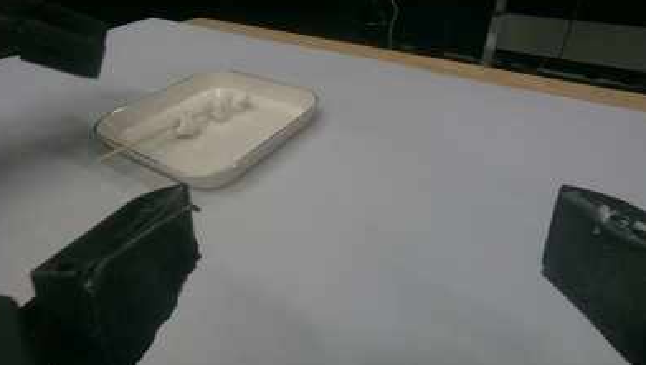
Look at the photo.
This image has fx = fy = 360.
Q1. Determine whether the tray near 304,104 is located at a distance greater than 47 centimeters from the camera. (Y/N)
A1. N

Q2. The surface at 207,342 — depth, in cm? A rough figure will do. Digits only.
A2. 17

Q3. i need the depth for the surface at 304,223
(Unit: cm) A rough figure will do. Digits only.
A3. 23

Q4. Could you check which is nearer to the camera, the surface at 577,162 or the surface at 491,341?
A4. surface at 491,341

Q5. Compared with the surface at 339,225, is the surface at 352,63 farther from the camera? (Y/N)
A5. Y

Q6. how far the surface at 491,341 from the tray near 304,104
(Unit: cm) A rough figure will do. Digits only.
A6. 25

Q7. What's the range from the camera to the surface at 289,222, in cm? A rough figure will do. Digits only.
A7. 23

